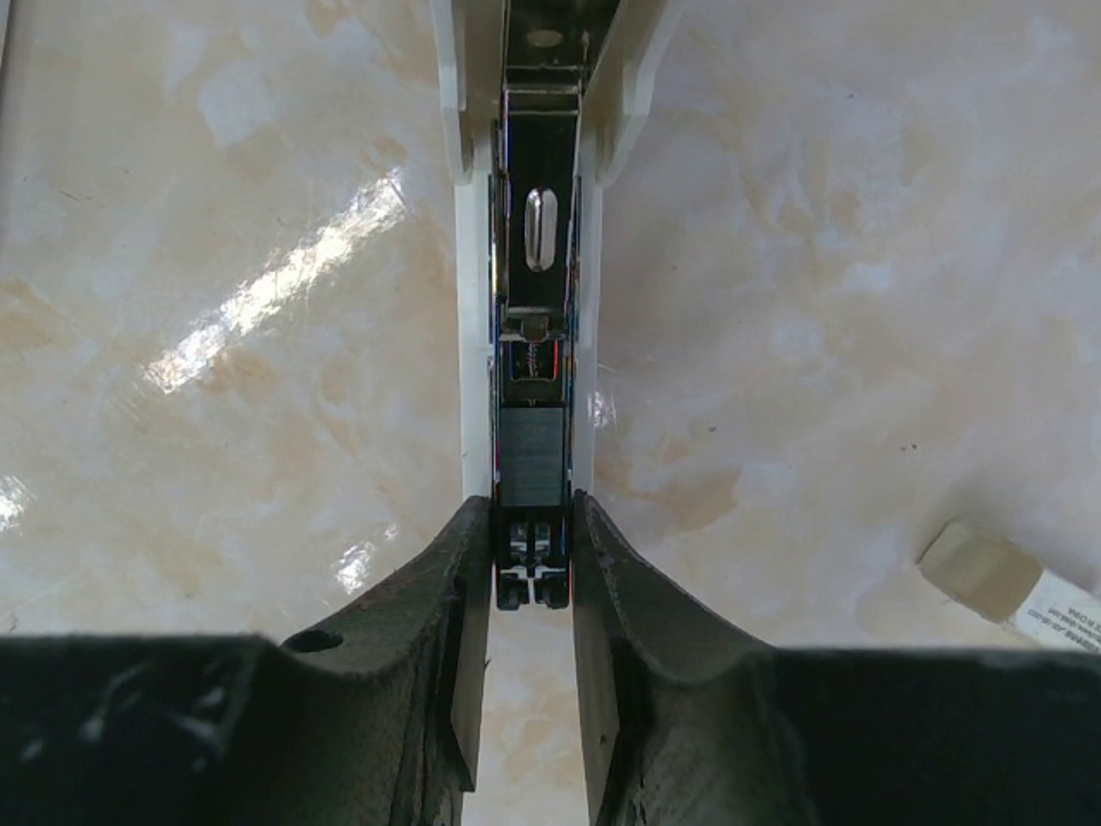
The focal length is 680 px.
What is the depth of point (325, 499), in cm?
15.9
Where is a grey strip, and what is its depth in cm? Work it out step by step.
Location: (534, 456)
Edge pixels: (530, 408), (530, 506)
Apparent size = 506 - 408 = 98 px
Real size ~ 2.0 cm
Distance = focal length * real size / apparent size = 680 * 2.0 / 98 = 13.9 cm
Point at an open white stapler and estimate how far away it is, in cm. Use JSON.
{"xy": [530, 258], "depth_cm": 11.3}
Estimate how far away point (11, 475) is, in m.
0.150
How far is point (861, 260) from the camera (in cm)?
15.4
